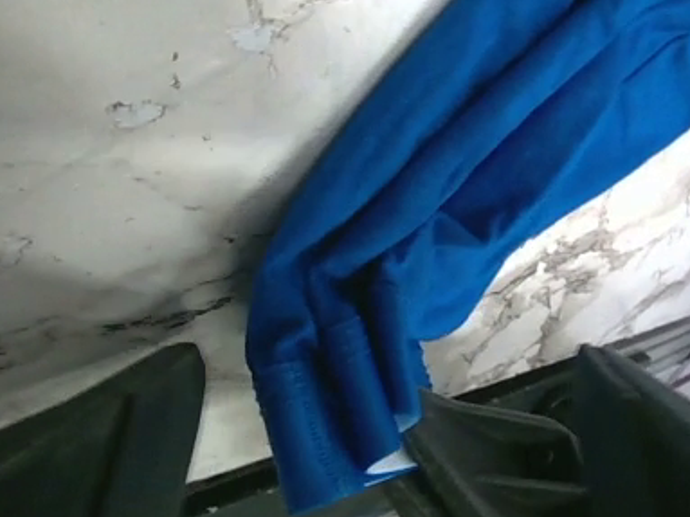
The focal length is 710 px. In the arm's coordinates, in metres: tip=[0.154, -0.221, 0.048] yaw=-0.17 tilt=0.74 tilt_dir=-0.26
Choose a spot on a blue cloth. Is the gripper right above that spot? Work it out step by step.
Blue cloth: at (568, 63)
Where the gripper would land: (334, 310)
Error right in the image ≈ 0.072 m
Error up in the image ≈ 0.029 m
Image right, in the arm's axes = (cos(yaw), sin(yaw)) = (cos(-0.17), sin(-0.17)) = (0.986, -0.169)
Image up, in the arm's axes = (-sin(yaw), cos(yaw)) = (0.169, 0.986)
Move = error right × image right + error up × image up = 0.072 × (0.986, -0.169) + 0.029 × (0.169, 0.986) = (0.076, 0.016) m
Goal = tip + move = (0.154, -0.221) + (0.076, 0.016) = (0.230, -0.205) m
Distance to move = √(0.076² + 0.016²) = 0.078 m
Lined up (within 0.02 m)? 0.078 ≥ 0.02, so no
